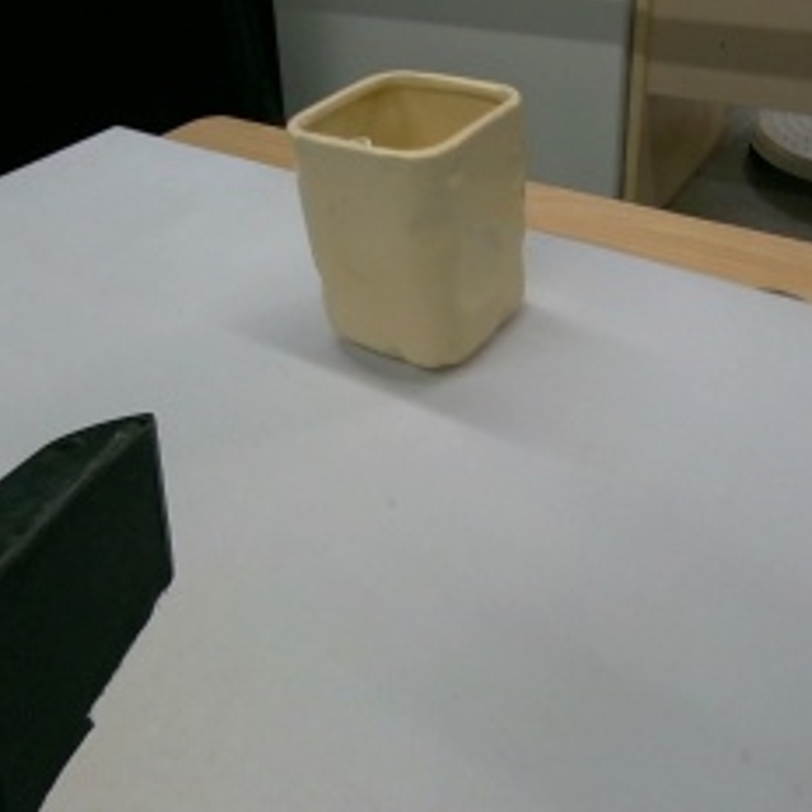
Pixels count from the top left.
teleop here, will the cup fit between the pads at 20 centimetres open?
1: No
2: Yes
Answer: 2
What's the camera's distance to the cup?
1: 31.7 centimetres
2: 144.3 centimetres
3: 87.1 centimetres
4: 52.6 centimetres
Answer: 1
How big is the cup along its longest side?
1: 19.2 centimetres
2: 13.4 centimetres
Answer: 2
